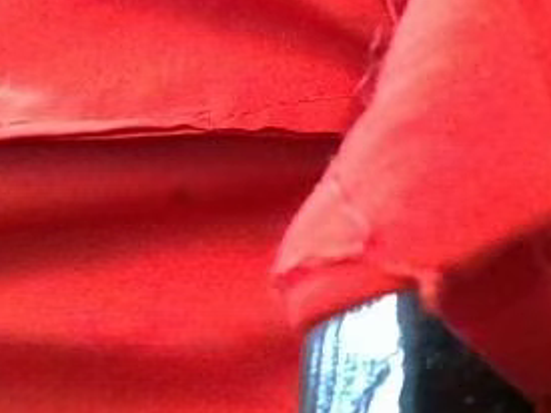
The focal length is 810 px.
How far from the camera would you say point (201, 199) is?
10.2 cm

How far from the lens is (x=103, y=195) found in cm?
10.6

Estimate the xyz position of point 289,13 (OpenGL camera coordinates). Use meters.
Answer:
(0.002, 0.021, -0.090)

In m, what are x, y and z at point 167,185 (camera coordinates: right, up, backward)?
(-0.013, 0.003, -0.103)

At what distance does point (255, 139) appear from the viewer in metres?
0.10

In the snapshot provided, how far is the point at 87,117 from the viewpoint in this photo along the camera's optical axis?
99mm

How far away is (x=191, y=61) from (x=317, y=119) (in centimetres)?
1.7

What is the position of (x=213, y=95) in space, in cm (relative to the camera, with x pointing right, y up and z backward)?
(-0.7, 1.3, -9.5)

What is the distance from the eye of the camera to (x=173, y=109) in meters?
0.10

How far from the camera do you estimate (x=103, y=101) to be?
0.10m

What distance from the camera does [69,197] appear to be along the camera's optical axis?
0.352 ft

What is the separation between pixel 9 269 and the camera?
0.376 feet

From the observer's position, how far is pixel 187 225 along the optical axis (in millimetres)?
104
